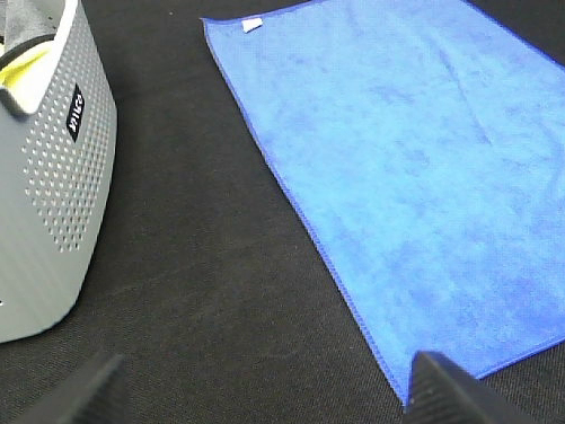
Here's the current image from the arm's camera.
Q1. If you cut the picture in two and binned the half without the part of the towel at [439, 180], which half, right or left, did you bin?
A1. Left.

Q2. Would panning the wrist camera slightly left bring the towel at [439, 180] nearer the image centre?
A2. No.

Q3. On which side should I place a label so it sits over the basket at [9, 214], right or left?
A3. Left.

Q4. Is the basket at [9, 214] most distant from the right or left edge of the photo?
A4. Right.

